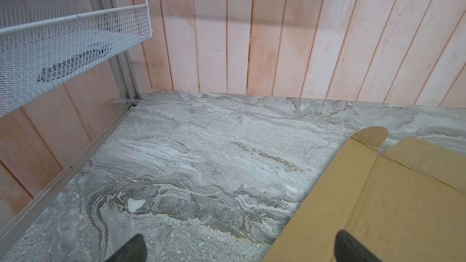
Q1. Quick check: fingertips to the cardboard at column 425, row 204, along the approach axis, how far?
A1. 124mm.

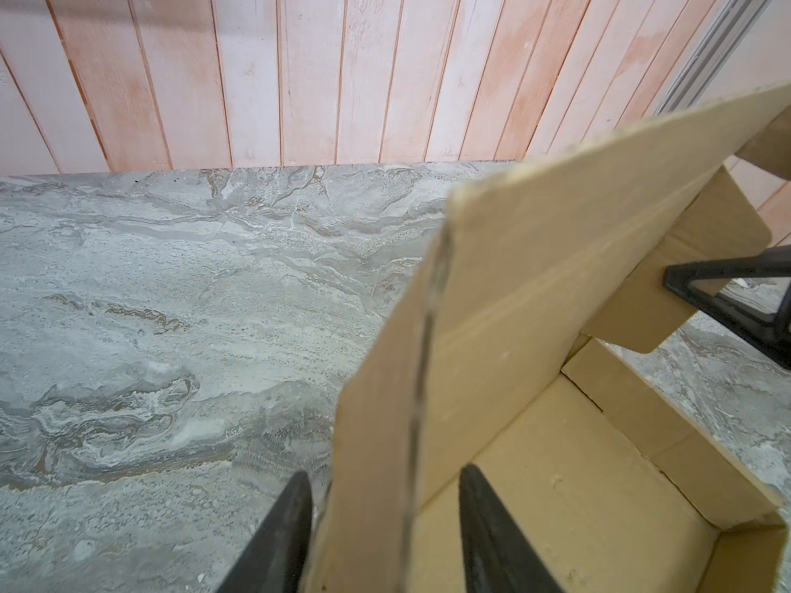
Q2. Quick check: fingertips to the tan cardboard paper box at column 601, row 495, along the approach axis, how far?
A2. 119mm.

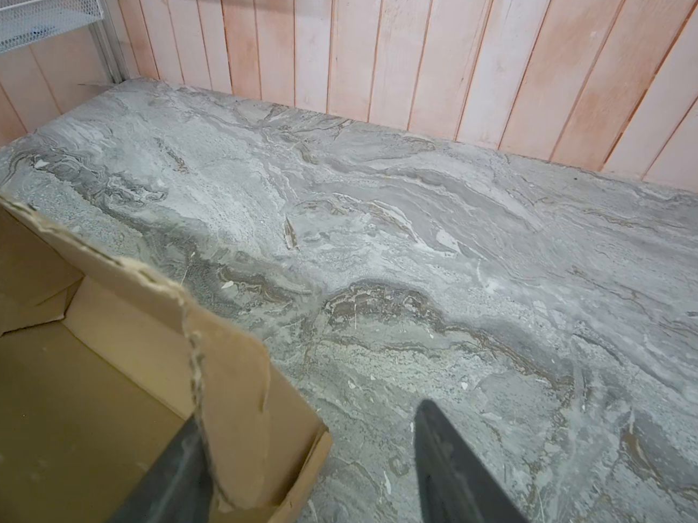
Q3. Quick check: fingertips to the tan cardboard paper box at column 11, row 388, along the approach axis, how far?
A3. 116mm.

